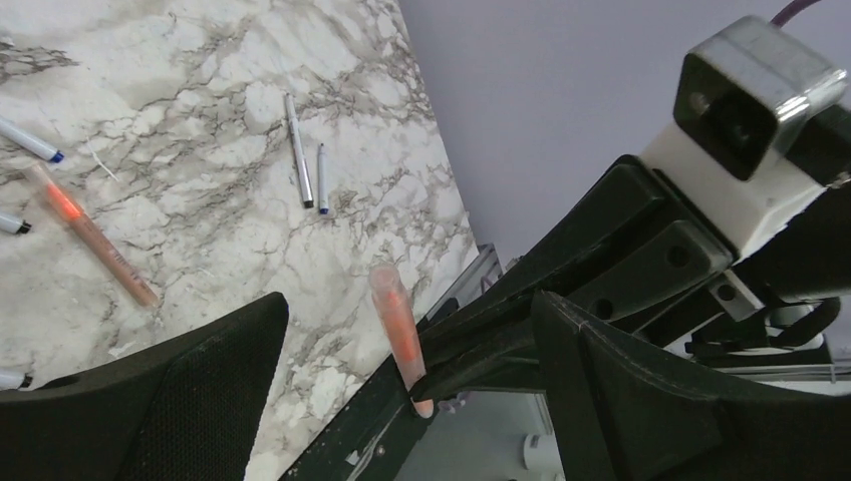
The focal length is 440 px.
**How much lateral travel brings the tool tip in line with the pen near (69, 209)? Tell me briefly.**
Probably 23.1 cm to the left.

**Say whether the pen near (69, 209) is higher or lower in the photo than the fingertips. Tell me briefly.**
The pen near (69, 209) is higher in the photo.

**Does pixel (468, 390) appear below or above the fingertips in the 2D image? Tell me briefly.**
In the 2D image, pixel (468, 390) is below the fingertips.

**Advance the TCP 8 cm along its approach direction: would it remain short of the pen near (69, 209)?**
yes

